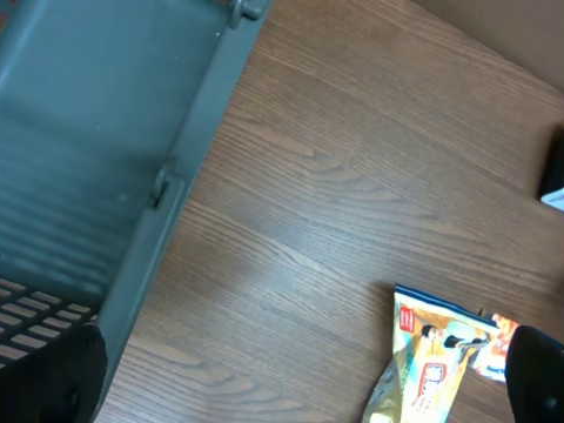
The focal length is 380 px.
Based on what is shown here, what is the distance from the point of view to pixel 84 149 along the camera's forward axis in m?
0.442

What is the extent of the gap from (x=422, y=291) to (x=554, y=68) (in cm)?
36.3

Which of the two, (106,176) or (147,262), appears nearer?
(147,262)

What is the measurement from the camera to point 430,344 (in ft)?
1.476

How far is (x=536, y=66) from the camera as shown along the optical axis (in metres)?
0.522

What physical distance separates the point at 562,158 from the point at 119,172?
57.0 cm

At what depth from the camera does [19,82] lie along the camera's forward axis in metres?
0.439

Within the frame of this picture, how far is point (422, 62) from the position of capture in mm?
511

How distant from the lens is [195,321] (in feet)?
1.472

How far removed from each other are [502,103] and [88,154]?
0.543 m

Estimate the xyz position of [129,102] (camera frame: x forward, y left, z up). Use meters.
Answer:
(0.451, 0.176, 0.126)

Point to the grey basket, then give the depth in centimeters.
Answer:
(62, 176), 43.8 centimeters

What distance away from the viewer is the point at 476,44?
523 millimetres

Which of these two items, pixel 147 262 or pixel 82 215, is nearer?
pixel 147 262

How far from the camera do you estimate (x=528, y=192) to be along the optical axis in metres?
0.515

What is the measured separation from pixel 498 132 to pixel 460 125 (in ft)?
0.196

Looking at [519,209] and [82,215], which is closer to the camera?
[82,215]

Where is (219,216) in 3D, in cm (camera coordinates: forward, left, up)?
(46.1, 7.5, -0.6)
